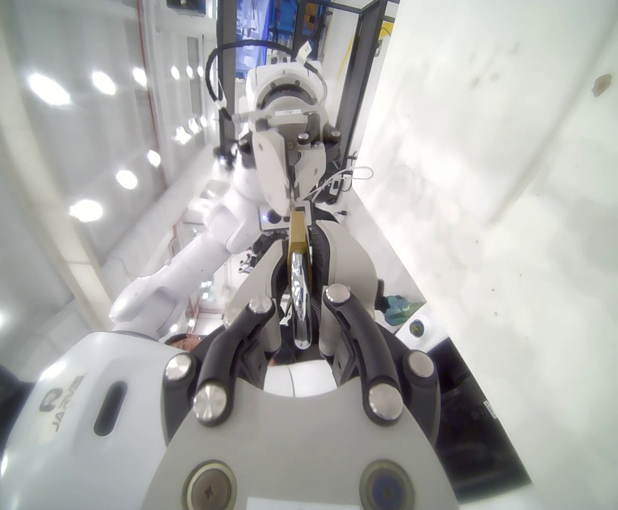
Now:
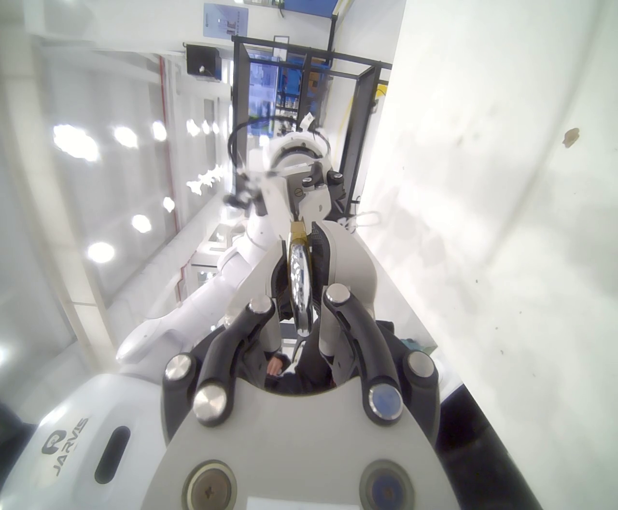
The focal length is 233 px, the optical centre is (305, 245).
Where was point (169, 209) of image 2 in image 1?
[155, 164]
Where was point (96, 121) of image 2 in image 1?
[71, 66]
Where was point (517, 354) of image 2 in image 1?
[511, 317]
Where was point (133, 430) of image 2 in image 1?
[130, 384]
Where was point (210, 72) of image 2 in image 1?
[193, 5]
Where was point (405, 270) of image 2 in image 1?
[401, 229]
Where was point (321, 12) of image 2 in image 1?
out of view
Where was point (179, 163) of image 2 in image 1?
[163, 112]
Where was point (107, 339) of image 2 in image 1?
[105, 296]
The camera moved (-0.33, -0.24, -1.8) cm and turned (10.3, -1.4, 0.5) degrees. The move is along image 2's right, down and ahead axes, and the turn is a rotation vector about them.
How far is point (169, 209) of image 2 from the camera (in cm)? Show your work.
Match in image 1: (155, 164)
Lens distortion: small
With the camera's turn undone = (155, 164) rotated by (-10.3, 1.4, -0.5) degrees = (169, 211)
Shift in y = 211 - 209 = 2 px, too small to triangulate
Depth by eye ≈ 495.1 cm
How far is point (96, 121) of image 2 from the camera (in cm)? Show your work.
Match in image 1: (71, 66)
Lens distortion: too large to triangulate
Depth by eye ≈ 324.0 cm
